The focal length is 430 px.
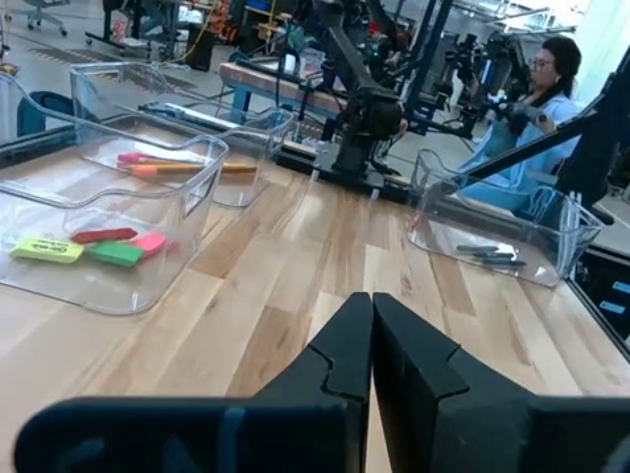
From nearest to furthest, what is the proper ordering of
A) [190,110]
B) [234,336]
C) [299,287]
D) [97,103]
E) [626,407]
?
1. [626,407]
2. [234,336]
3. [299,287]
4. [97,103]
5. [190,110]

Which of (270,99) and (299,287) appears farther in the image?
(270,99)

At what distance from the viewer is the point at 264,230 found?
0.520 metres

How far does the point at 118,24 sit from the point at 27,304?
5319 mm

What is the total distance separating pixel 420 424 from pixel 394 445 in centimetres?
2.0

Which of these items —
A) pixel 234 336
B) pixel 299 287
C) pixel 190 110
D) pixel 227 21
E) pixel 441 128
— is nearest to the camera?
pixel 234 336

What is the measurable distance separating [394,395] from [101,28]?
607.8 cm

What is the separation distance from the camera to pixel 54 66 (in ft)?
13.976

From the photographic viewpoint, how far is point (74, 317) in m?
0.318

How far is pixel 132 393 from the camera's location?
273 mm

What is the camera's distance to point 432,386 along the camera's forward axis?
61 millimetres

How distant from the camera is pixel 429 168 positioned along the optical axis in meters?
0.705

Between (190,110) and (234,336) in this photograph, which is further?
(190,110)

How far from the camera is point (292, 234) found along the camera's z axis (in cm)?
52.9

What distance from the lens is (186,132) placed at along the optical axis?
766 millimetres

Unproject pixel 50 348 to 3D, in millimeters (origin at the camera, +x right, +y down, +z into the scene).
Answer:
(-174, 74, 289)

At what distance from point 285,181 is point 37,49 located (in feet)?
17.158

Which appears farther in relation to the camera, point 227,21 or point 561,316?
point 227,21

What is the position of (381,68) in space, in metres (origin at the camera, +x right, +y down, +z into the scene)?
(0.122, -0.309, 0.780)

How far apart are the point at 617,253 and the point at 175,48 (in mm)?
4851

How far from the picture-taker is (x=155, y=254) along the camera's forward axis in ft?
1.363

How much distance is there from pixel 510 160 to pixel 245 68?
145.3 cm

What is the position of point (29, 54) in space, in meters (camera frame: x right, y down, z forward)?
(-2.840, -1.811, 4.406)
